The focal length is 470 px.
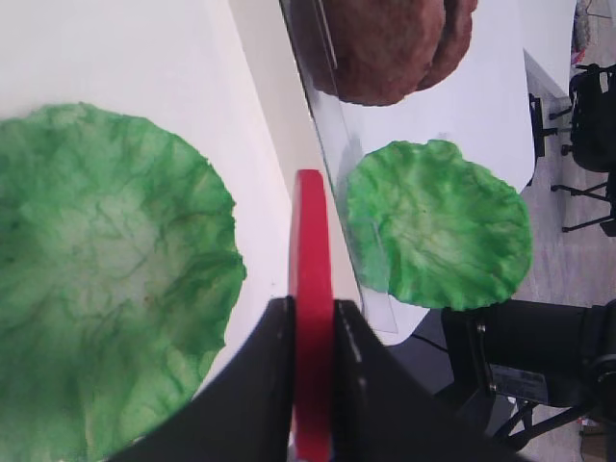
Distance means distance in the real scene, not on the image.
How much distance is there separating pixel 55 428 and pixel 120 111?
0.377 feet

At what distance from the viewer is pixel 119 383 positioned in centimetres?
16.7

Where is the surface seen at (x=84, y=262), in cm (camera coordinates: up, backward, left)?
(-1.7, -15.8, 7.5)

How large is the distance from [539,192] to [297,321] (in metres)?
2.660

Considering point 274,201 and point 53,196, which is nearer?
point 53,196

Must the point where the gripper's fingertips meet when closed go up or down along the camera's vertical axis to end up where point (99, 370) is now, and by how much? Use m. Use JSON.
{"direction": "down", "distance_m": 0.026}

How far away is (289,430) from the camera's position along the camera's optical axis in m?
0.098

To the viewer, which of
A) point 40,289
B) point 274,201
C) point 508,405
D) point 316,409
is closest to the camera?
point 316,409

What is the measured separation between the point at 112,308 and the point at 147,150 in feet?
0.190

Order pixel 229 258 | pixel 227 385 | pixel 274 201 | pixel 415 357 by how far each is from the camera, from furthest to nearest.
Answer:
pixel 415 357, pixel 274 201, pixel 229 258, pixel 227 385

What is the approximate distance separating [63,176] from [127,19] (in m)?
0.075

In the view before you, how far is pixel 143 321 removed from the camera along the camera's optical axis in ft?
0.570

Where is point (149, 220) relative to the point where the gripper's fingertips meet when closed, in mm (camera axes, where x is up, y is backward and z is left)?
(24, -55, 60)

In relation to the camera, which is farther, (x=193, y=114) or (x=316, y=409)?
(x=193, y=114)

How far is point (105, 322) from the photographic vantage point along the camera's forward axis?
0.535 ft

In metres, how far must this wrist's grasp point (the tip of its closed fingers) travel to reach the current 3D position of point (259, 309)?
0.129

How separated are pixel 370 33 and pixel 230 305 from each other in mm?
139

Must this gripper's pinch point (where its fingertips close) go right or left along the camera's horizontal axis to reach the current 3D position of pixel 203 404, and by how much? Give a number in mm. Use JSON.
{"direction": "left", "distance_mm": 17}

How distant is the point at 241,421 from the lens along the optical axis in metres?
0.068

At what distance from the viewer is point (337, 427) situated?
99mm

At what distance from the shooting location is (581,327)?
0.406m

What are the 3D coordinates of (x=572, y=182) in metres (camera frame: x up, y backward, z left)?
(0.167, -2.852, -1.577)

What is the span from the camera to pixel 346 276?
270mm

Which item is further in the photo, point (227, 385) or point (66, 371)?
point (66, 371)

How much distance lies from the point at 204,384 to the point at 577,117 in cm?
240.6

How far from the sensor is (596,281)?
3.374 metres

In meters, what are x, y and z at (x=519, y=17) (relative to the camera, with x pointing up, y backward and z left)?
(0.220, -0.544, -0.240)
